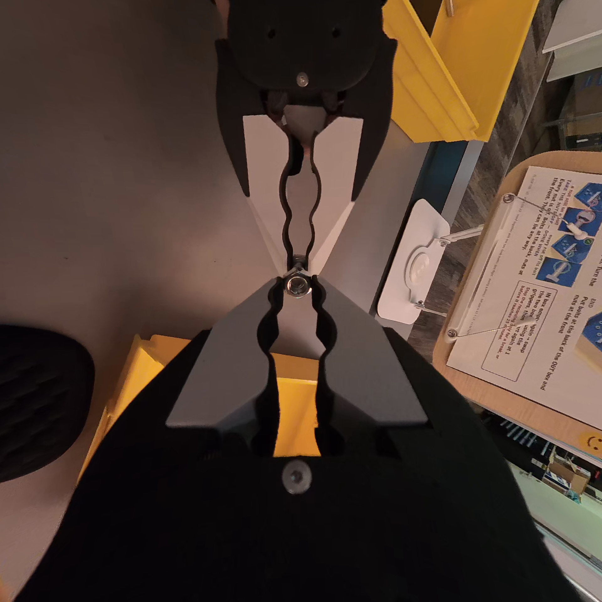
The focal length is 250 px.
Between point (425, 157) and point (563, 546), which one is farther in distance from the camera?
point (563, 546)

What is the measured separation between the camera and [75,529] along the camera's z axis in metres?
0.047

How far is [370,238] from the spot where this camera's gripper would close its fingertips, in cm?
28.7

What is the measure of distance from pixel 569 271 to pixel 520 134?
10.220 feet

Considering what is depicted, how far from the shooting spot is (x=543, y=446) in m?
3.794

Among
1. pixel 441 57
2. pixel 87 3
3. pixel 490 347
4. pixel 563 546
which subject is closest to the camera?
pixel 87 3

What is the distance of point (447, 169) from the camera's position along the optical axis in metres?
0.478

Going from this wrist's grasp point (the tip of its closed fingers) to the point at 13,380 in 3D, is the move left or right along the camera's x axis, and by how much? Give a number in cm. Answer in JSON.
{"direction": "left", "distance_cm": 20.9}

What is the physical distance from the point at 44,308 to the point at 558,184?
1.827 feet

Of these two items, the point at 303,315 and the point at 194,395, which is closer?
the point at 194,395

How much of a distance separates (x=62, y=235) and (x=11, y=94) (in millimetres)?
88

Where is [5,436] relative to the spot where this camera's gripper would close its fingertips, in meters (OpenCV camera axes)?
(-0.222, 0.116, 0.038)

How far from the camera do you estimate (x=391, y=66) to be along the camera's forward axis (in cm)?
12.3

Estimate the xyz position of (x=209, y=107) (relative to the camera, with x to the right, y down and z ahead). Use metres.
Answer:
(-0.082, -0.173, 0.225)

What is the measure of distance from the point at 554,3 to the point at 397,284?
348.9 centimetres

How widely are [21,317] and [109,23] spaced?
0.221 meters

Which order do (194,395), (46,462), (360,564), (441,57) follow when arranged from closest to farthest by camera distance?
(360,564)
(194,395)
(46,462)
(441,57)

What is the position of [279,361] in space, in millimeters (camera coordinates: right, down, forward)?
(-26, 72, 299)

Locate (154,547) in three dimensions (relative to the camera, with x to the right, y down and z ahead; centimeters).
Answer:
(-2.4, 4.1, 4.2)

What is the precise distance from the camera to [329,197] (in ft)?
0.486

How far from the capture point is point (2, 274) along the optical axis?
0.588 feet

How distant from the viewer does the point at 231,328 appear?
3.76 inches

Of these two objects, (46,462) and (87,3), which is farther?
(46,462)

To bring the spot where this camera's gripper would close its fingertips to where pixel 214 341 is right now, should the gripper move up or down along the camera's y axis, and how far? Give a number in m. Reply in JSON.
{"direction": "down", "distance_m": 0.028}

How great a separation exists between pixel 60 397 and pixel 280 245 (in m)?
0.219

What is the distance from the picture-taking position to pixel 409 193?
42.9cm

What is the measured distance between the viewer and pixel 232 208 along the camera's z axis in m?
0.262
